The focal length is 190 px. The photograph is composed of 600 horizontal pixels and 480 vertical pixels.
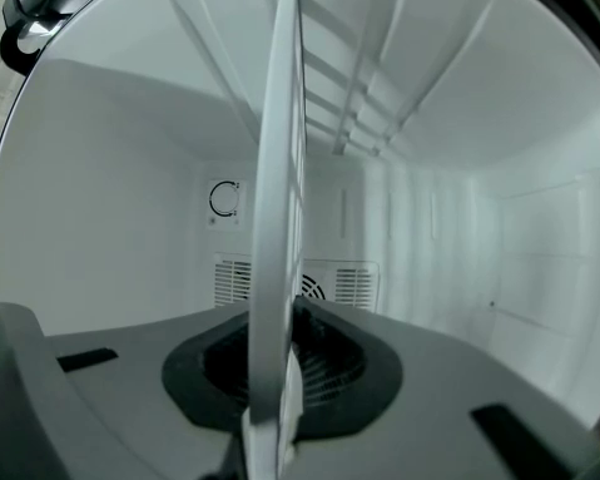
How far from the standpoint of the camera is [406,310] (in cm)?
22.5

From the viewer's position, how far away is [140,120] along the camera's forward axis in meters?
0.112

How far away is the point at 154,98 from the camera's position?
0.095 m

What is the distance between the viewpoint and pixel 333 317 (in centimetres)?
8.3

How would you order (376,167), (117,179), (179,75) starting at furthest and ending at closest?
(376,167), (117,179), (179,75)

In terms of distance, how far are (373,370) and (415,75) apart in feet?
0.480

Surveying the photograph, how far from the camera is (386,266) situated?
0.718ft

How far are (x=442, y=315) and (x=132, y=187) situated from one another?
15.40 inches

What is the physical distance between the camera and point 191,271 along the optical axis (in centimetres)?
22.2

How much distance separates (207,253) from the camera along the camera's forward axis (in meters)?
0.222

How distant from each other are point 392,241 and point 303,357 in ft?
0.568

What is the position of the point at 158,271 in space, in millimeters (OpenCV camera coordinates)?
(-142, 37, 165)

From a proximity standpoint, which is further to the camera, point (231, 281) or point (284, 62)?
point (231, 281)

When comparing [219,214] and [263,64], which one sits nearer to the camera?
[263,64]

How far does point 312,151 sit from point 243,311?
0.560ft

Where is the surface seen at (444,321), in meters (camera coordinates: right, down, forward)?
(0.201, 0.121, 0.230)

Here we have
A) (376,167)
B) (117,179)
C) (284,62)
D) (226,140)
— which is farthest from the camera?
(376,167)

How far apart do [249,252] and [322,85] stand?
18.5 centimetres

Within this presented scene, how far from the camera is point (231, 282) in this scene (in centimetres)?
22.4

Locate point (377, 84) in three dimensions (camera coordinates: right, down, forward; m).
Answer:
(0.056, -0.102, 0.097)

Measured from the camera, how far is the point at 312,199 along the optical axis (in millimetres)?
210

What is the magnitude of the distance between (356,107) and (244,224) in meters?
0.170
